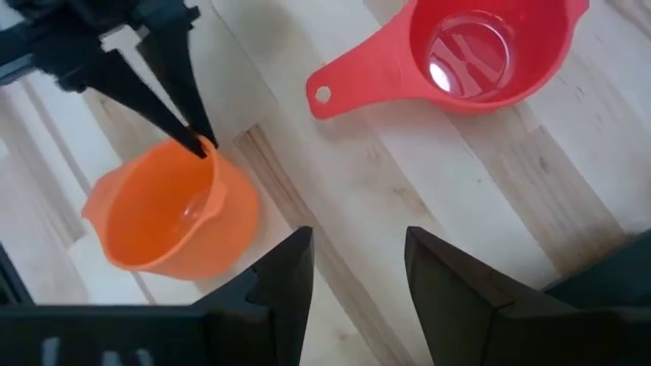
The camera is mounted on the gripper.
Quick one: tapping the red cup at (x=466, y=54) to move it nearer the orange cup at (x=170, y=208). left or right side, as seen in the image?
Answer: Right
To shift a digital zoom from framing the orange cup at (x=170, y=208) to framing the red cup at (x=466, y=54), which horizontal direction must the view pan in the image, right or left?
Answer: Right
